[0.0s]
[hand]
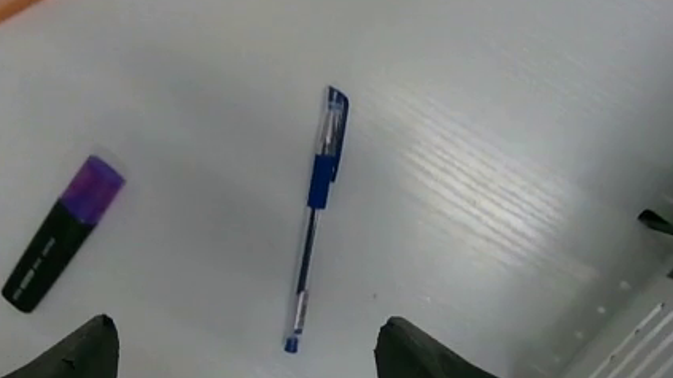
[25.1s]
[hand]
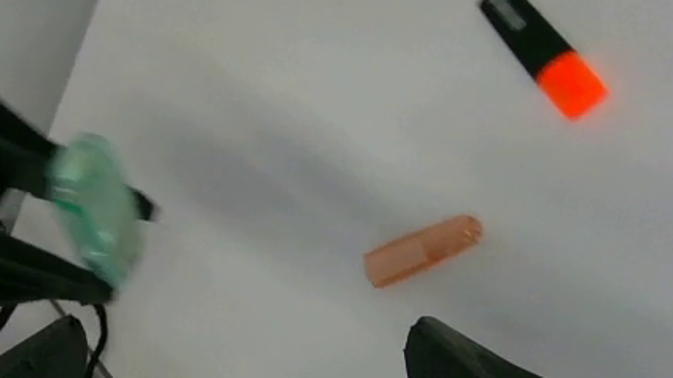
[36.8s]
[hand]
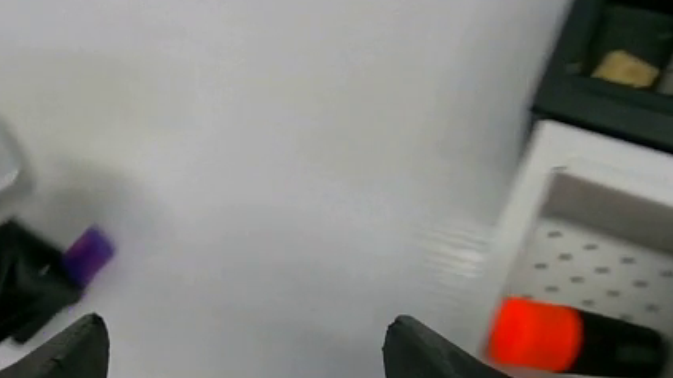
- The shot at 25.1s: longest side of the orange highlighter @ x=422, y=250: 8.6 cm.
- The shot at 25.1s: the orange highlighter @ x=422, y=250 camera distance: 42.0 cm.
